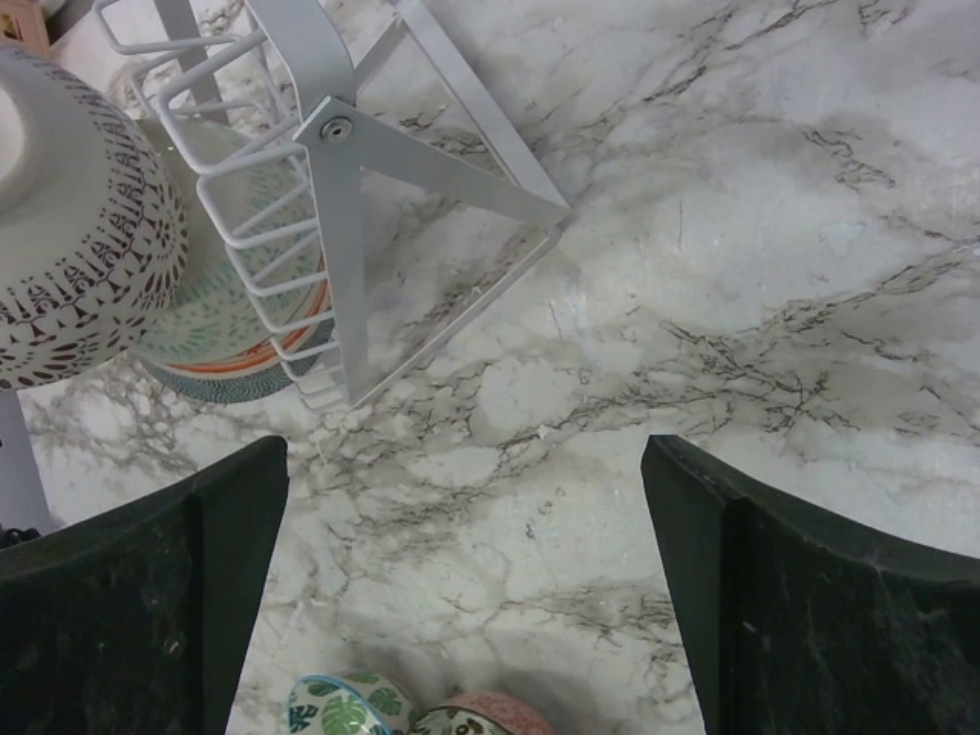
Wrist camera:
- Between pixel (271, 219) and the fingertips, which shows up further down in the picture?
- the fingertips
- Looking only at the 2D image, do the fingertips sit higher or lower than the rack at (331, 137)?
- lower
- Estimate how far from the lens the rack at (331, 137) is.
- 142 mm
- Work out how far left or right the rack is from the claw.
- 31 mm to the left
